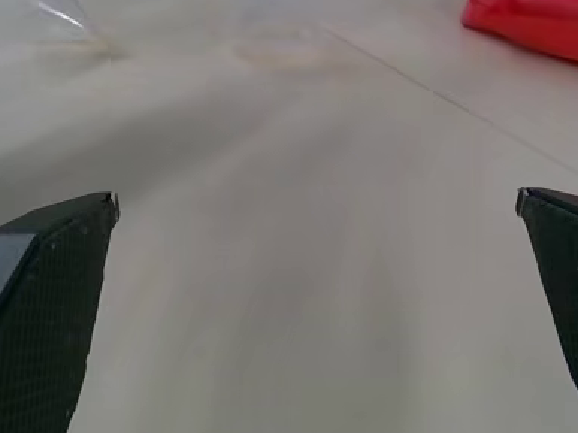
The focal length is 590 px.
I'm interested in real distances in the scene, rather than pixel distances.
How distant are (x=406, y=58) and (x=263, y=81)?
13.9 centimetres

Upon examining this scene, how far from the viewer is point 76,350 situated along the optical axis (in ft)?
0.278

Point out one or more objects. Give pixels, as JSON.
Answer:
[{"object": "funnel", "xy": [61, 8]}]

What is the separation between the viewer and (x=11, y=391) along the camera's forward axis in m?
0.066

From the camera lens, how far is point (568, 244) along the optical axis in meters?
0.087

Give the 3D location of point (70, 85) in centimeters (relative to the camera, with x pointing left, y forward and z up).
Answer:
(17.5, 46.4, 10.5)

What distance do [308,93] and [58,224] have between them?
394 millimetres

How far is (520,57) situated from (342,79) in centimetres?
17.7

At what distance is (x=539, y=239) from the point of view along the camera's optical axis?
9.7 cm

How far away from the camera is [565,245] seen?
88mm

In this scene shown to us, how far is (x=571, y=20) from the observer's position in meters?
0.501

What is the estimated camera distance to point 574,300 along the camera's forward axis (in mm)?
86

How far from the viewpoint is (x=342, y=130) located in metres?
0.413

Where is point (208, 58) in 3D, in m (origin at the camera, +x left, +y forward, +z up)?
(0.072, 0.511, 0.140)

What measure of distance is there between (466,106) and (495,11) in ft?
0.534
